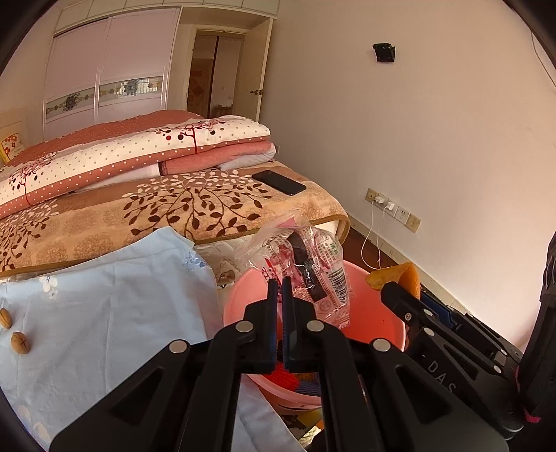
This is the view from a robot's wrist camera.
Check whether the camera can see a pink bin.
Yep
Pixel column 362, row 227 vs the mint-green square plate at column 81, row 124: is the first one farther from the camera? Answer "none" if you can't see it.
none
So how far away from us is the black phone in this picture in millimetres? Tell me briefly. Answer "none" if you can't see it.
Relative to the camera, the black phone sits at a depth of 577 millimetres.
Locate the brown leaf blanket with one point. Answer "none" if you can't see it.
column 173, row 208
